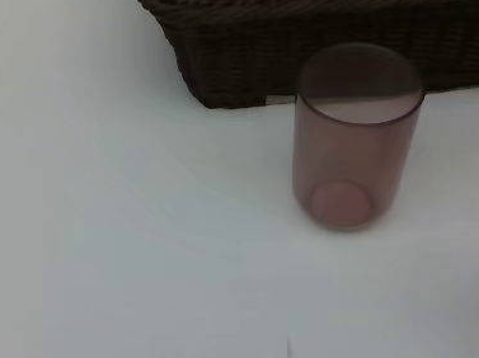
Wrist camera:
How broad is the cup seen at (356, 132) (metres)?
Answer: Roughly 0.065 m.
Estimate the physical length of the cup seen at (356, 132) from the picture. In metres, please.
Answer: That's around 0.113 m.
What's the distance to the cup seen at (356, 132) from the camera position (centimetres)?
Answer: Roughly 40.4 cm.
